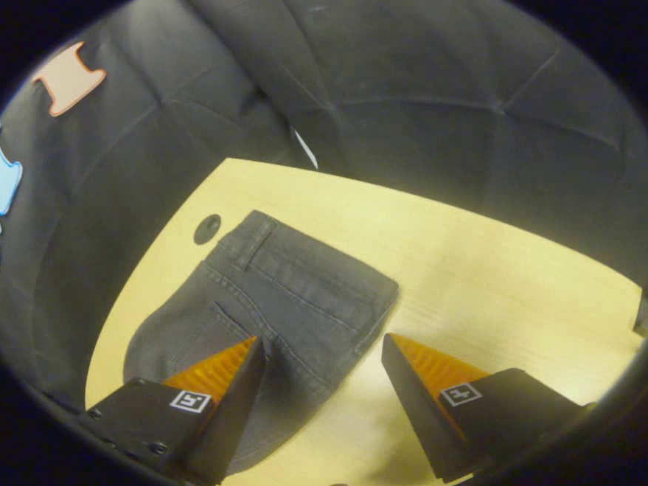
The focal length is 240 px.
What's the depth of the spot at column 348, row 158 in this frame in centimetres? Return JSON.
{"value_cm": 57.2}
The spot at column 476, row 383 from the spot at column 341, row 228, distance in centimetres? Return JSON.
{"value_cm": 17.6}
Tell me the distance between the camera and the spot at column 469, row 372. Answer in centimetres. Return JSON.
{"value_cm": 8.0}
the spot at column 476, row 383 further from lens than the spot at column 298, row 359
Return JSON.
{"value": false}
Compute the depth of the spot at column 341, row 228 in camera coordinates. Answer in centimetres. Return JSON.
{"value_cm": 21.3}
The spot at column 331, row 150 closer than 100 cm to the lens? Return JSON.
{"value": true}
How far does the spot at column 269, row 321 lie from the point of view of this shot in centimetres? Return JSON.
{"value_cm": 18.2}
In the actual world, the spot at column 269, row 321 is how far from the spot at column 331, row 150 in centimetres? Return JSON.
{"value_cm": 52.4}
